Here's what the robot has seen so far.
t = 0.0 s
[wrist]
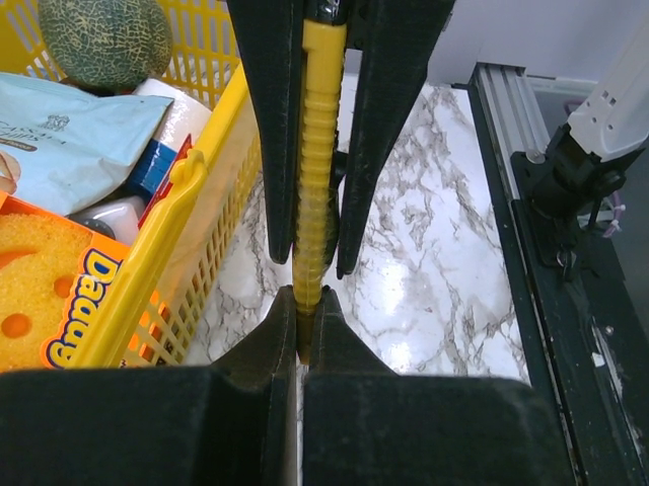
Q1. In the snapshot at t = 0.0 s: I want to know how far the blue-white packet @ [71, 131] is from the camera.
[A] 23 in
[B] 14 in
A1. B

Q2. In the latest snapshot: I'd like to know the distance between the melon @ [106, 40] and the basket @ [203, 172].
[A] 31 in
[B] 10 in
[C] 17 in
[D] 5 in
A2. B

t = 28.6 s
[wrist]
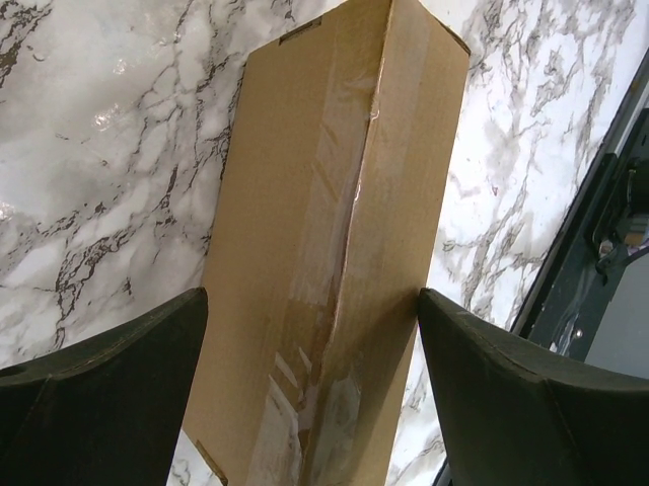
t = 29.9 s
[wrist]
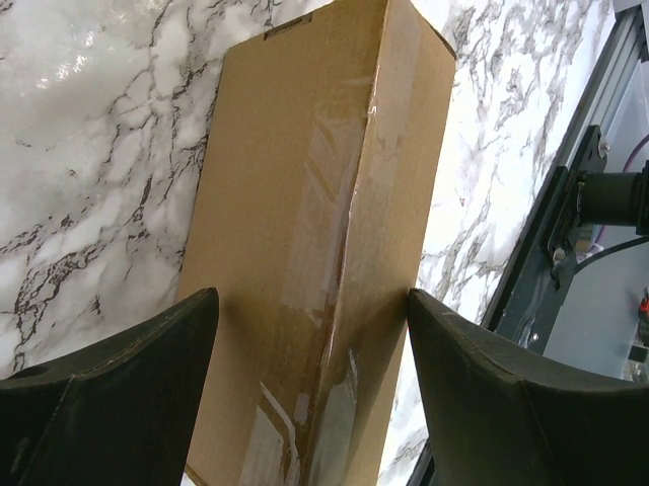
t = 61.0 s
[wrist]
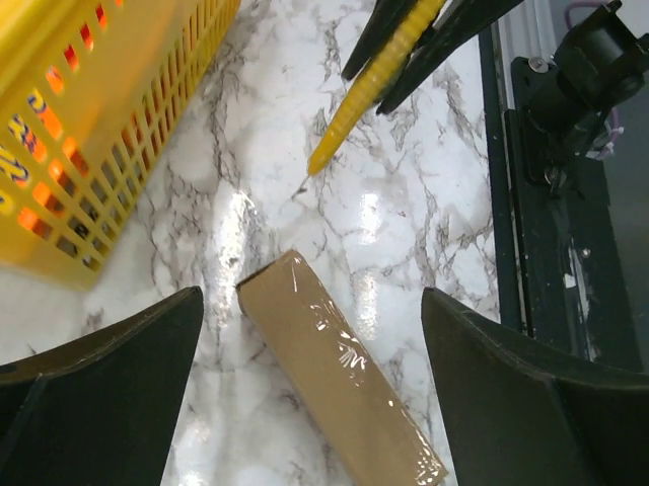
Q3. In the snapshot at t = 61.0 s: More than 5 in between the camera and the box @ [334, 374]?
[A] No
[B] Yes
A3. B

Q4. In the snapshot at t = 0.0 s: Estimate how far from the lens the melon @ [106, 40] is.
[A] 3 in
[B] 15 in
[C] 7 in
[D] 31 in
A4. B

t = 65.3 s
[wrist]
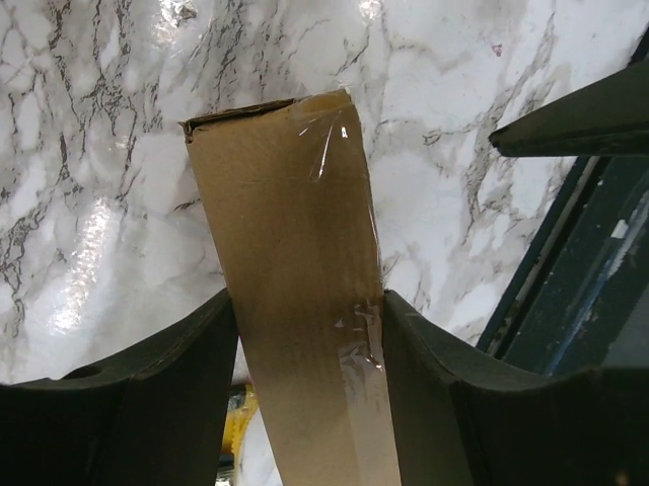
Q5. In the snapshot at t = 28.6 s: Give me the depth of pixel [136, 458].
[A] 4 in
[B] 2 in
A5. A

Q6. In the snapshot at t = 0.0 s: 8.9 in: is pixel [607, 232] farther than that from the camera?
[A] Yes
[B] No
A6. A

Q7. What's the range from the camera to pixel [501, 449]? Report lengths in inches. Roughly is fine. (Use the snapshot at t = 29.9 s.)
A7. 3 in

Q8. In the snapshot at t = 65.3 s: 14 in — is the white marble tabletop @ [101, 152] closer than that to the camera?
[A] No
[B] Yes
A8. B

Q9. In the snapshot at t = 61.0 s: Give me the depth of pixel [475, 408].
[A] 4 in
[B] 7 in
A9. A

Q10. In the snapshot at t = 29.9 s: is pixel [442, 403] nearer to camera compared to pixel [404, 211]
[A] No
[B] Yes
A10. B

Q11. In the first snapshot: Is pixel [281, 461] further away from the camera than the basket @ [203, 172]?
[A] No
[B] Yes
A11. A

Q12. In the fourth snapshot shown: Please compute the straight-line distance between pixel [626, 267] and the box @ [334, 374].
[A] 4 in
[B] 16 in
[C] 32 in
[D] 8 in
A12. B

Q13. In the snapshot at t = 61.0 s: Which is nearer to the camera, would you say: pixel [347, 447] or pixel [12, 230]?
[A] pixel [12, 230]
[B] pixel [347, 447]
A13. A

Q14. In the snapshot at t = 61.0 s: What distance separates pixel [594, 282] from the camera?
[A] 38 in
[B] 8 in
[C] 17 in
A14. C

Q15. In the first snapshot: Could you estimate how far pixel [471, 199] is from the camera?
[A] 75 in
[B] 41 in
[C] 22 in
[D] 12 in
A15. C

